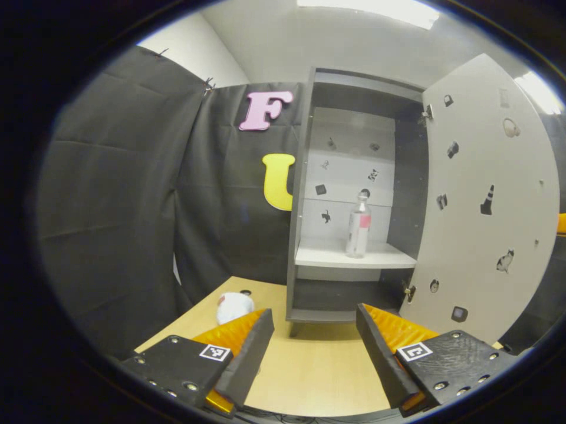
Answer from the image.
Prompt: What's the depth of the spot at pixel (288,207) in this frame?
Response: It's 93.3cm away.

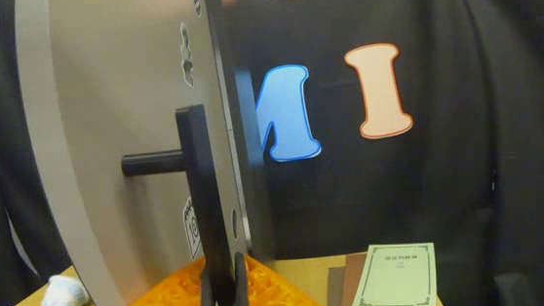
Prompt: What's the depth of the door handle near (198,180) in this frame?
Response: It's 10.5cm away.

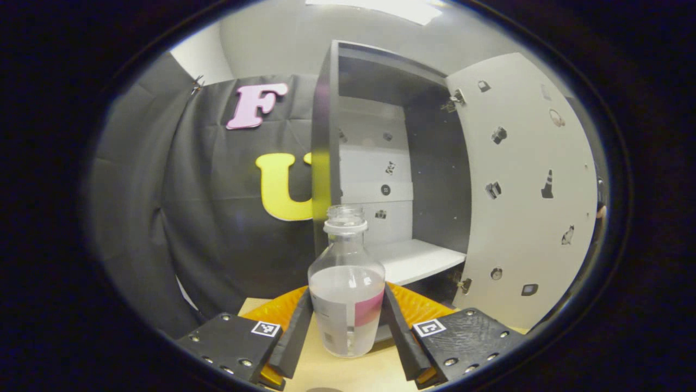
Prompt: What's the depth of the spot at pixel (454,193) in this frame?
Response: It's 45.2cm away.

